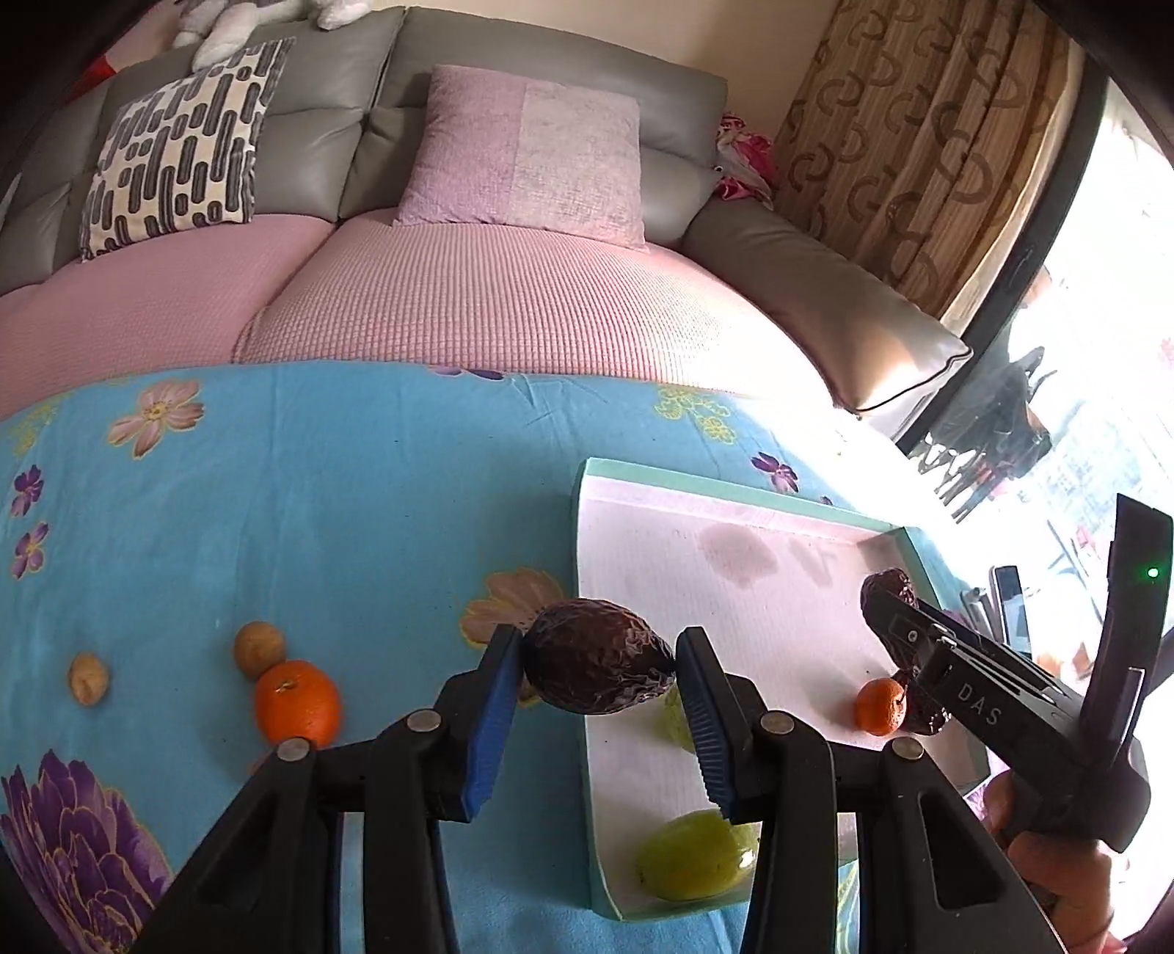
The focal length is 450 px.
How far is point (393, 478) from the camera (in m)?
0.24
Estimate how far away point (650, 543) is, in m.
0.27
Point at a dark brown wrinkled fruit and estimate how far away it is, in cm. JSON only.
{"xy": [593, 657], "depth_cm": 10.6}
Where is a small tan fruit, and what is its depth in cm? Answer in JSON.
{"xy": [258, 647], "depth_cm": 14.5}
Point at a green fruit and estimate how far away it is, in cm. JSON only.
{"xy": [695, 856], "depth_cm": 12.9}
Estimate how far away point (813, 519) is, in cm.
31.1
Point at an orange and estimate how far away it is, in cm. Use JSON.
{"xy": [295, 697], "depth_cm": 13.1}
